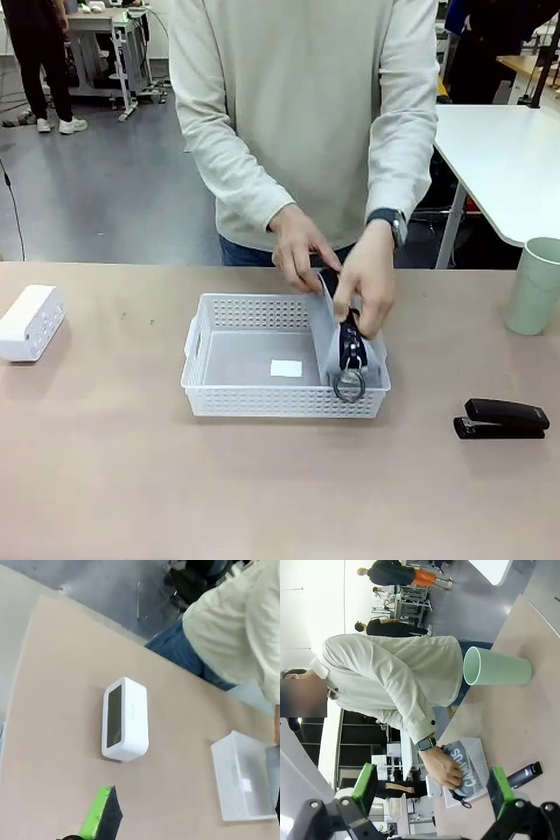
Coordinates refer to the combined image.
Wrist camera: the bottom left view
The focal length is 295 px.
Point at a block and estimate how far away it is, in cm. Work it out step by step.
Location: (125, 718)
Endpoints: (125, 677), (125, 761)
Size in the image = 761 - 677 = 84 px
Physical size ≈ 14.2 cm
Depth = focal length * physical size / size in the image = 295 * 14.2 / 84 = 49.9 cm
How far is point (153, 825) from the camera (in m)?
0.49
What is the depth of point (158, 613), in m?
2.63
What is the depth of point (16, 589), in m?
1.50
